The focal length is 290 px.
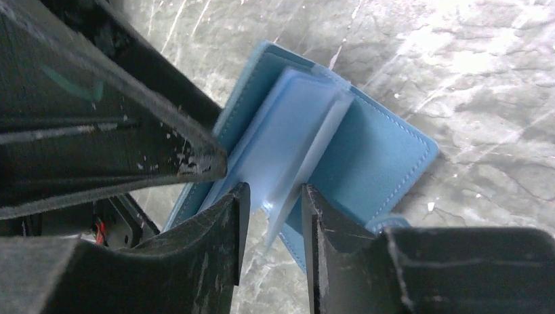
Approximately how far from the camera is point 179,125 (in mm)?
102

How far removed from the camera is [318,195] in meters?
0.122

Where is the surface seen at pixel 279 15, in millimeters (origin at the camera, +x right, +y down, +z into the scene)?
(1, -95, 195)

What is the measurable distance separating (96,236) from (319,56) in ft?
1.094

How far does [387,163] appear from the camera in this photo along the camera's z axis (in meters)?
0.150

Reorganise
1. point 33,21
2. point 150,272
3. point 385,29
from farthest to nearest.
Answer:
point 385,29 > point 33,21 > point 150,272

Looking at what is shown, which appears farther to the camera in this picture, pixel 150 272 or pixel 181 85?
pixel 181 85

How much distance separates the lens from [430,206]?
0.143 m

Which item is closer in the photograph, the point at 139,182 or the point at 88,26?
the point at 139,182

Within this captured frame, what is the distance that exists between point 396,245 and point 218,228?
0.215ft

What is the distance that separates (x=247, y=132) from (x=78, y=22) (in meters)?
0.086

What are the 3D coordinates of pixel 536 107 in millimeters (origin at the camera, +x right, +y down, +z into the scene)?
(107, -20, 116)

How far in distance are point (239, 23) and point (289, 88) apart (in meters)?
0.122

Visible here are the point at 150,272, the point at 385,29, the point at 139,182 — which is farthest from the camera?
the point at 385,29

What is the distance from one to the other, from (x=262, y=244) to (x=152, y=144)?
0.436 ft

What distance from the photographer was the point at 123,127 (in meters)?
0.098

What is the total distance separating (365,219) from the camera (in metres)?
0.160

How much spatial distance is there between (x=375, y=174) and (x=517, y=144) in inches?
2.44

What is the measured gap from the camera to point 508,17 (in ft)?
0.396

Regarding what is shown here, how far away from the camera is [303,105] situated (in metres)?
0.133

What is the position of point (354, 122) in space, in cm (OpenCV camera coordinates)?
(4.2, -1.9, 15.8)

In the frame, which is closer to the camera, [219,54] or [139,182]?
[139,182]

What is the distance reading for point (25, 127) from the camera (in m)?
0.089
